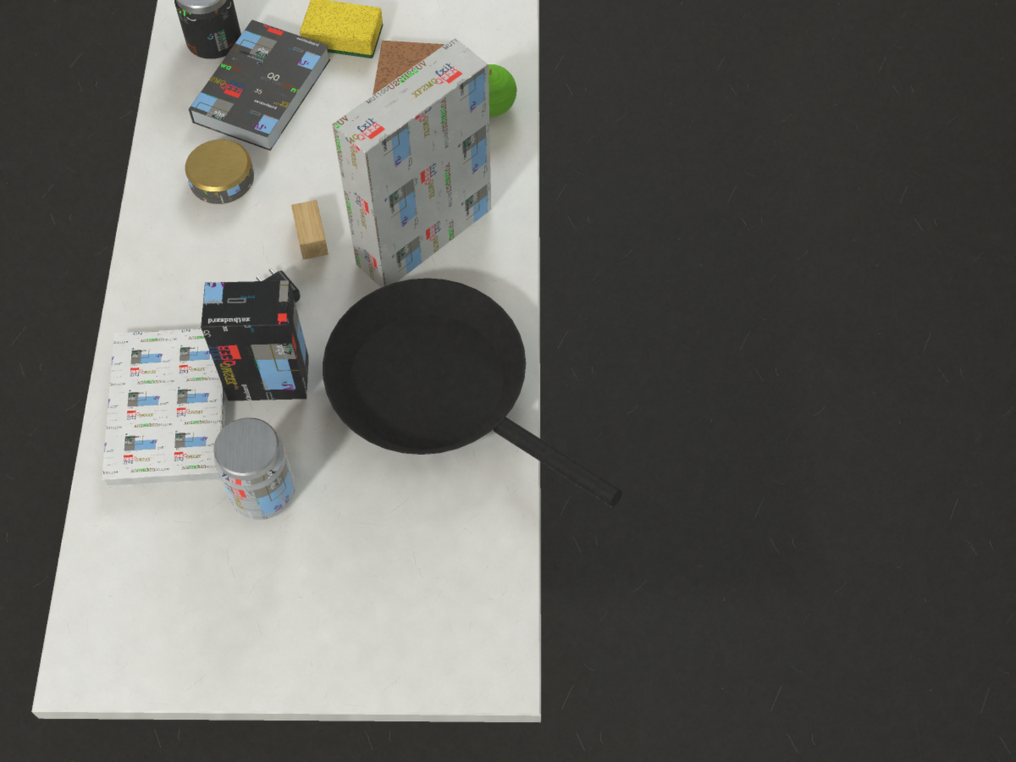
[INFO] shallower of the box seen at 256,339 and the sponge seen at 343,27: The box
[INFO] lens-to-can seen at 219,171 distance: 1.80 metres
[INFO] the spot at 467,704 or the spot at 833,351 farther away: The spot at 833,351
